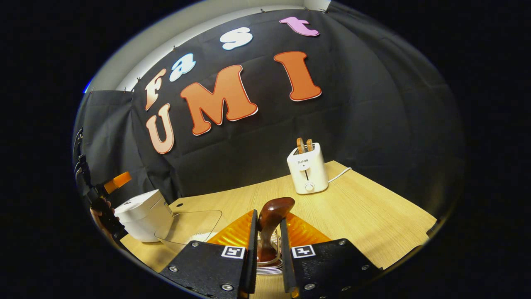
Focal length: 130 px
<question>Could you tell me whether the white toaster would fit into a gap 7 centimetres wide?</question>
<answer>no</answer>
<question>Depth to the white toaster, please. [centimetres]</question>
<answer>About 39.9 centimetres.</answer>
